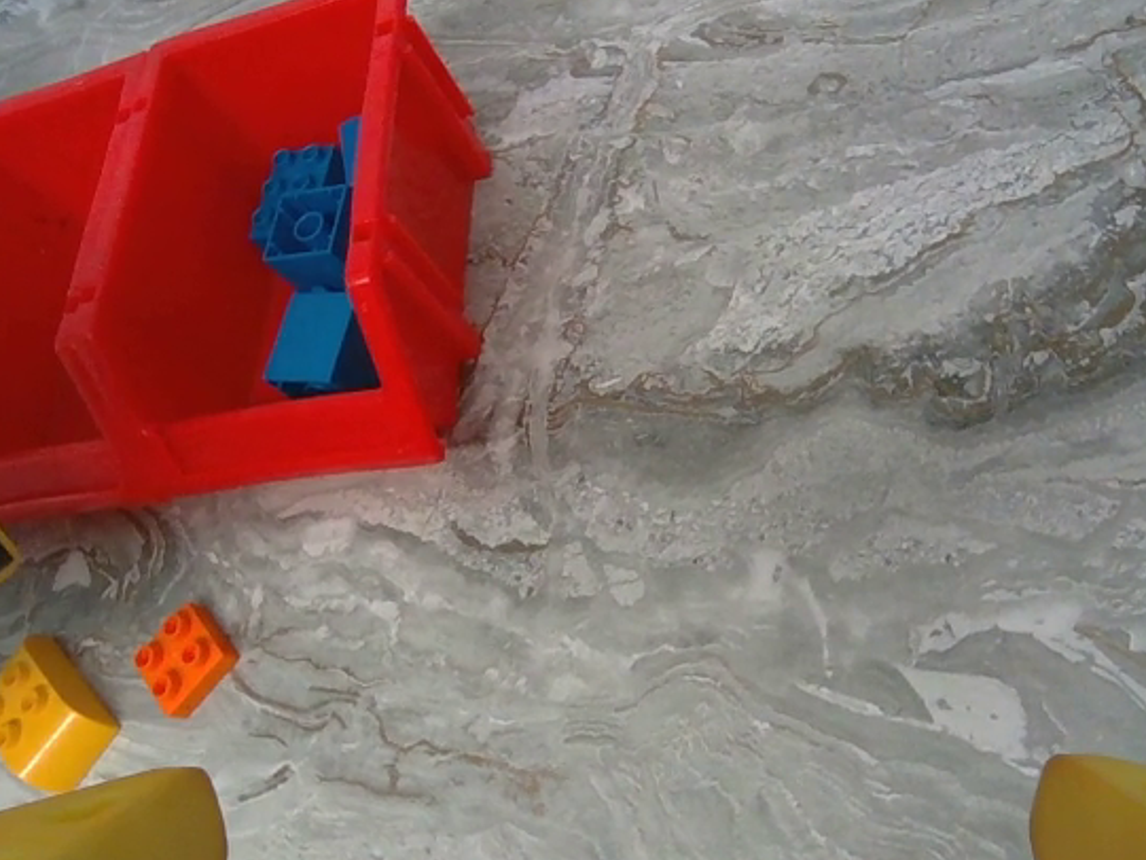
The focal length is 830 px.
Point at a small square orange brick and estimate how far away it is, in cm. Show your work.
Location: (185, 659)
Edges: (154, 693), (217, 625)
Size in pixels = √((217 − 154)² + (693 − 625)²) = 93 px
Physical size ≈ 3.4 cm
Depth = focal length × physical size ÷ size in pixels = 830 × 3.4 ÷ 93 = 30.3 cm
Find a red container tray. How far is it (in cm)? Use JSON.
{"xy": [157, 303], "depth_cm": 31.2}
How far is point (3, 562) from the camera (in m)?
0.264
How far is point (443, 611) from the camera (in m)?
0.294
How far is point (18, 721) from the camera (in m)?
0.316
